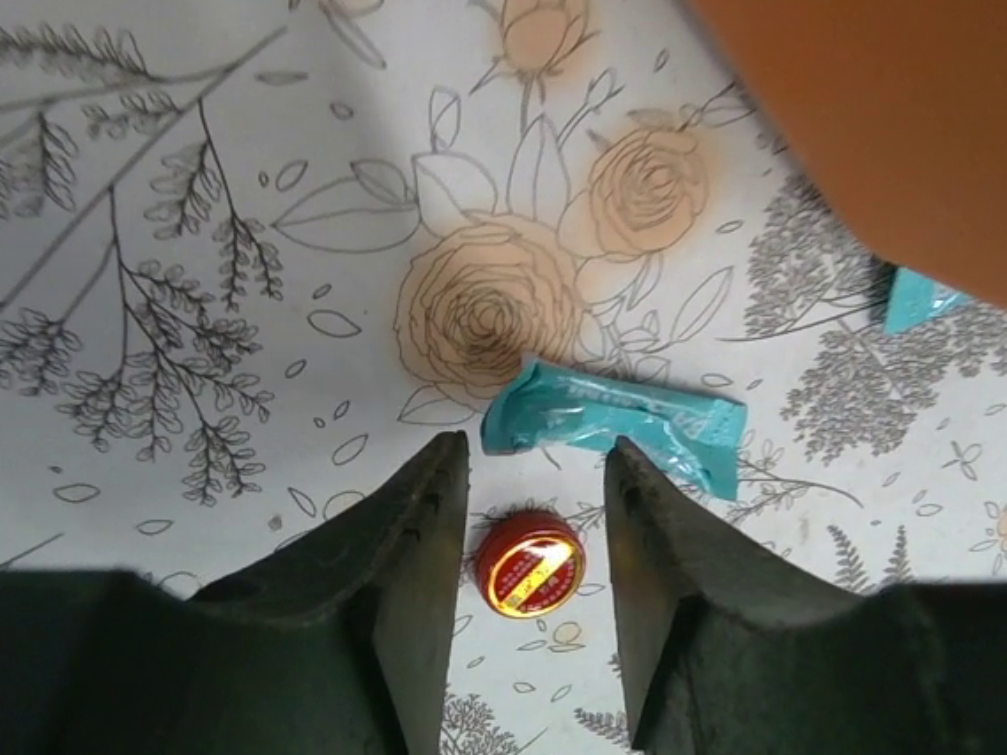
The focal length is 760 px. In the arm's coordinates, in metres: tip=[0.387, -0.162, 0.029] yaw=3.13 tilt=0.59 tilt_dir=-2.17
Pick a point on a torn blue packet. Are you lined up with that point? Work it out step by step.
Torn blue packet: pixel (563, 405)
Spot straight below the gripper: (514, 422)
Gap right in the image ~ 0.011 m
Gap up in the image ~ 0.002 m
Image right, in the arm's axes = (cos(yaw), sin(yaw)) = (cos(3.13), sin(3.13)) = (-1.000, 0.012)
Image up, in the arm's axes = (-sin(yaw), cos(yaw)) = (-0.012, -1.000)
Move = gap right * image right + gap up * image up = 0.011 * (-1.000, 0.012) + 0.002 * (-0.012, -1.000) = (-0.011, -0.002) m
Goal = tip + move = (0.387, -0.162) + (-0.011, -0.002) = (0.376, -0.164) m
Length of the move = sqrt((-0.011)**2 + (-0.002)**2) = 0.011 m
Lined up (within 0.02 m)? 0.011 < 0.02, so yes
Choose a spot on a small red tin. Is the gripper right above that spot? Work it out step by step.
Small red tin: pixel (531, 559)
Spot straight below the gripper: (514, 422)
Gap right in the image ~ 0.003 m
Gap up in the image ~ -0.035 m
Image right, in the arm's axes = (cos(yaw), sin(yaw)) = (cos(3.13), sin(3.13)) = (-1.000, 0.012)
Image up, in the arm's axes = (-sin(yaw), cos(yaw)) = (-0.012, -1.000)
Move = gap right * image right + gap up * image up = 0.003 * (-1.000, 0.012) + (-0.035) * (-0.012, -1.000) = (-0.003, 0.035) m
Goal = tip + move = (0.387, -0.162) + (-0.003, 0.035) = (0.384, -0.127) m
Length of the move = sqrt((-0.003)**2 + 0.035**2) = 0.035 m
Lined up (within 0.02 m)? 0.035 >= 0.02, so no
